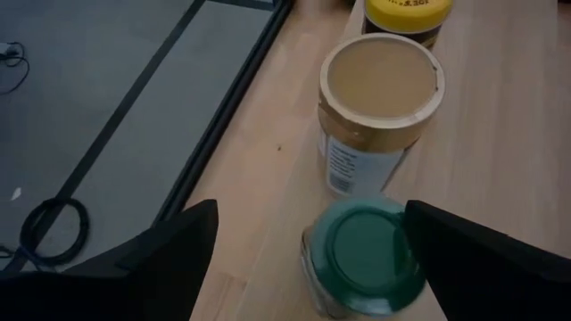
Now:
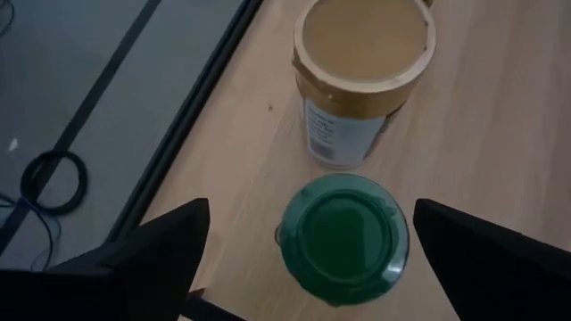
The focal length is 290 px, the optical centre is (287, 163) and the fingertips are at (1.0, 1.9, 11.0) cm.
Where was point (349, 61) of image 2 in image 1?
[370, 102]
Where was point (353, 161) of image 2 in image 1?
[371, 193]
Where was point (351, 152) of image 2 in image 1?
[370, 185]
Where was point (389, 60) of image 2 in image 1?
[405, 100]
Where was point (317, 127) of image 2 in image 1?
[339, 162]
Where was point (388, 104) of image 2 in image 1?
[406, 139]
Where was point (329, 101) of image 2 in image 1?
[354, 137]
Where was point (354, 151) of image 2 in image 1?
[373, 183]
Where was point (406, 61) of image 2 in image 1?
[421, 100]
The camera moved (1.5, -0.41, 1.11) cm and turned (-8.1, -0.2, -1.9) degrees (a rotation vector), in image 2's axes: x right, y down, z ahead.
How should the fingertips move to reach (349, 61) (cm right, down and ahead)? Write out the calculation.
In image 1: (370, 102)
Lens distortion: small
Without the rotation = (370, 102) rotated by (8.1, 0.2, 1.9) degrees = (377, 60)
Parallax in x = 377 − 349 = 28 px
Pixels from centre = 377 − 287 = 90 px
Depth = (focal length × move right − pixels from centre × move ahead) / parallax = (290 × 1.5 − 90 × 1.11) / 28 = (435 − 99.9) / 28 = 335.1 / 28 = 12.0 cm
Right of the camera = (x − centre x) × depth / focal length = (349 − 287) × 12.0 / 290 = 2.6 cm
Down from the camera = (y − centre y) × depth / focal length = (61 − 163) × 12.0 / 290 = -4.2 cm
Offset = (right, down, depth) − fingertips = (2.6, -4.2, 12.0) − (1.0, 1.9, 11.0) = (1.6, -6.1, 1.0) cm
If I closed now, would that point be between the fingertips? no
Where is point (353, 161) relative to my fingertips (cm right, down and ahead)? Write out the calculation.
In image 1: (371, 193)
Lens distortion: small
Without the rotation = (371, 193) rotated by (8.1, 0.2, 1.9) degrees = (371, 155)
Parallax in x = 371 − 353 = 18 px
Pixels from centre = 371 − 287 = 84 px
Depth = (focal length × move right − pixels from centre × move ahead) / parallax = (290 × 1.5 − 84 × 1.11) / 18 = (435 − 93.24) / 18 = 341.76 / 18 = 19.0 cm
Right of the camera = (x − centre x) × depth / focal length = (353 − 287) × 19.0 / 290 = 4.3 cm
Down from the camera = (y − centre y) × depth / focal length = (161 − 163) × 19.0 / 290 = -0.1 cm
Offset = (right, down, depth) − fingertips = (4.3, -0.1, 19.0) − (1.0, 1.9, 11.0) = (3.3, -2.0, 8.0) cm
If I closed now, would that point be between the fingertips? no
